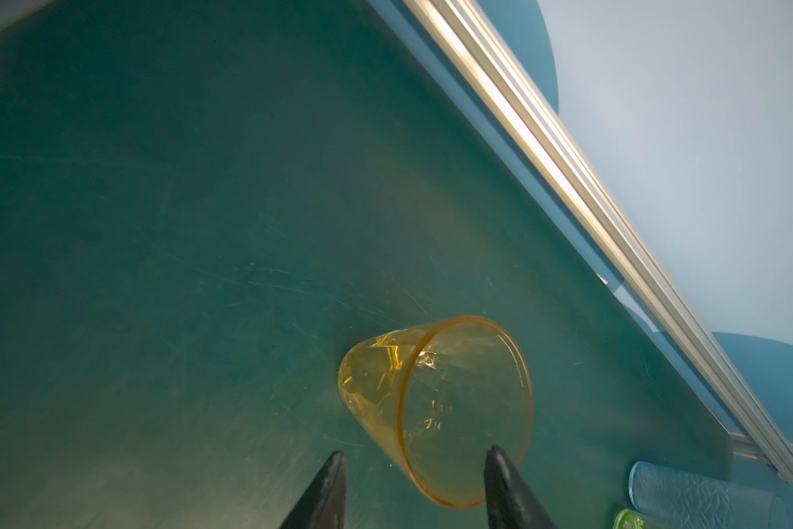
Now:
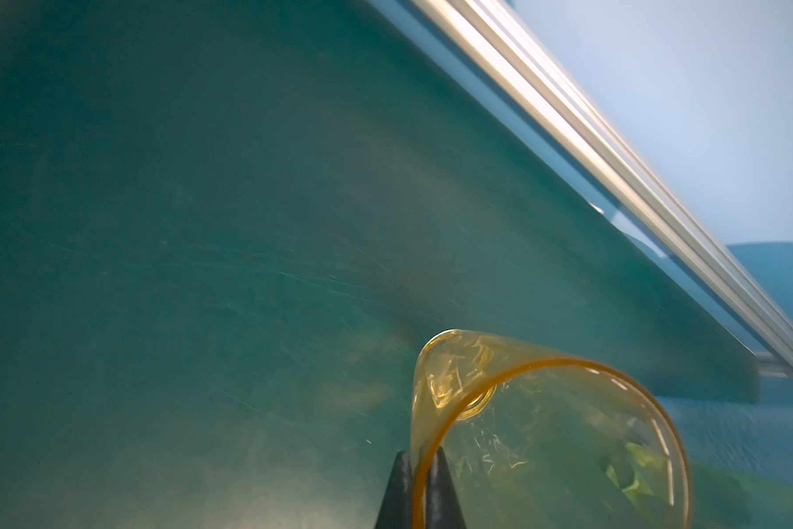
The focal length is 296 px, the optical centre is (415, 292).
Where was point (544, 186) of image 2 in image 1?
[559, 254]
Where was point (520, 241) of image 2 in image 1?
[535, 300]
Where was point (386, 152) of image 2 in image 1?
[434, 208]
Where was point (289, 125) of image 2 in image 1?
[362, 176]
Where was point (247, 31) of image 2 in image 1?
[340, 97]
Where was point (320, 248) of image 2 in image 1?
[372, 283]
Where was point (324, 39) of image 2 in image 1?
[398, 110]
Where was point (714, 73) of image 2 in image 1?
[710, 194]
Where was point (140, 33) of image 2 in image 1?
[262, 90]
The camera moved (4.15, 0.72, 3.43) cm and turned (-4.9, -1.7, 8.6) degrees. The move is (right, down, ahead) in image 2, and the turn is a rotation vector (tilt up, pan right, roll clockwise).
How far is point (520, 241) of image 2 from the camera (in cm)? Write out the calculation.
Match in image 1: (535, 300)
Lens distortion: small
With the camera's turn undone = (535, 300) rotated by (4.9, 1.7, -8.6) degrees = (544, 256)
Shift in x = 544 - 520 = 24 px
Pixels from centre = 544 - 415 = 129 px
Depth = (focal length * move right - pixels from centre * move ahead) / shift = (296 * 4.15 - 129 * 3.43) / 24 = (1228.4 - 442.47) / 24 = 785.93 / 24 = 32.7 cm
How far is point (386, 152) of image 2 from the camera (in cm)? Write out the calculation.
Match in image 1: (434, 208)
Lens distortion: small, but non-square pixels can throw off triangulation
Depth by eye ~ 27.0 cm
